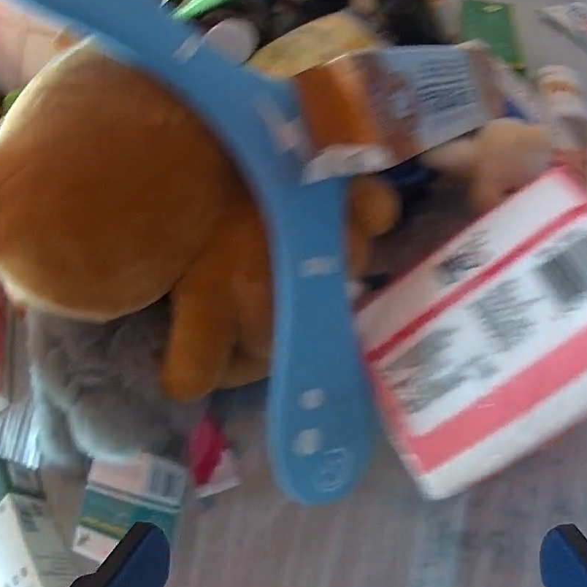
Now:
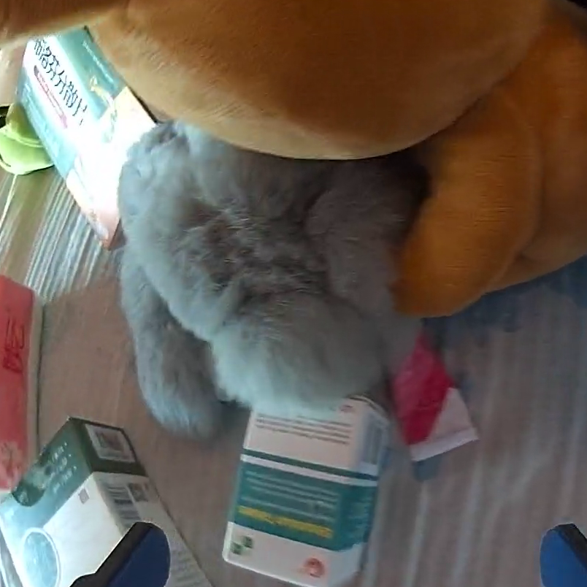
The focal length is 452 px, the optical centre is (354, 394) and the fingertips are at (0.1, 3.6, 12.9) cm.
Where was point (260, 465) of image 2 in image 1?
[95, 491]
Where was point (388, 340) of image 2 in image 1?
[170, 417]
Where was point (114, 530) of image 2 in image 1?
[19, 533]
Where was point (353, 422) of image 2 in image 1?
[142, 468]
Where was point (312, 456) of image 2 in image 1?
[123, 487]
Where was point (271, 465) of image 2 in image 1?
[101, 491]
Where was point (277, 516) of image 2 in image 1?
[100, 522]
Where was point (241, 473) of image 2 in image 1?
[85, 495]
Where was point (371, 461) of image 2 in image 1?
[162, 494]
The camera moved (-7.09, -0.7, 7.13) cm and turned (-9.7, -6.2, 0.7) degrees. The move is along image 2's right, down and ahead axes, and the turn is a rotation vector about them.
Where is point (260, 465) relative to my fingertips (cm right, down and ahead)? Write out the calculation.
Same point in image 1: (95, 491)
Lens distortion: too large to triangulate
Estimated depth ≈ 12.2 cm
Right of the camera = (x - centre x) × depth / focal length = (260 - 354) × 12.2 / 452 = -2.5 cm
Down from the camera = (y - centre y) × depth / focal length = (465 - 394) × 12.2 / 452 = 1.9 cm
Offset = (right, down, depth) - fingertips = (-2.5, 1.9, 12.2) - (0.1, 3.6, 12.9) = (-2.6, -1.7, -0.7) cm
If I closed now, would that point be between the fingertips? no
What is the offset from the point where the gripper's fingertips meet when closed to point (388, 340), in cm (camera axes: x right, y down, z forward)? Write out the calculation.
Same point in image 1: (170, 417)
Lens distortion: too large to triangulate
Estimated depth ≈ 11.0 cm
Right of the camera = (x - centre x) × depth / focal length = (388 - 354) × 11.0 / 452 = 0.8 cm
Down from the camera = (y - centre y) × depth / focal length = (340 - 394) × 11.0 / 452 = -1.3 cm
Offset = (right, down, depth) - fingertips = (0.8, -1.3, 11.0) - (0.1, 3.6, 12.9) = (0.7, -4.9, -1.9) cm
If I closed now, would that point be between the fingertips? no
